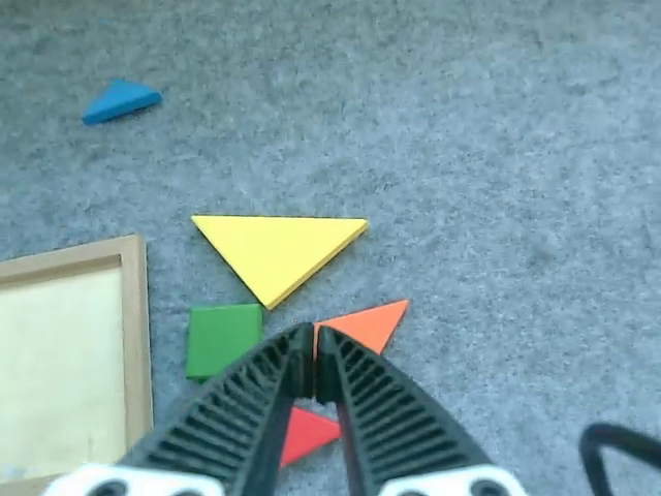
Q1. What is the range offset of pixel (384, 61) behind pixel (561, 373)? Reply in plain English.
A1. Around 70 millimeters, I think.

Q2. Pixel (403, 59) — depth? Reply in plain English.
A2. 282 millimeters from the camera.

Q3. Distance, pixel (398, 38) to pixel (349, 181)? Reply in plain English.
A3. About 103 millimeters.

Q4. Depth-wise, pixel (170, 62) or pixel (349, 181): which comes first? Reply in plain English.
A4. The closer one is pixel (349, 181).

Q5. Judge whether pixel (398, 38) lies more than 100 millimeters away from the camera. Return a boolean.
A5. true

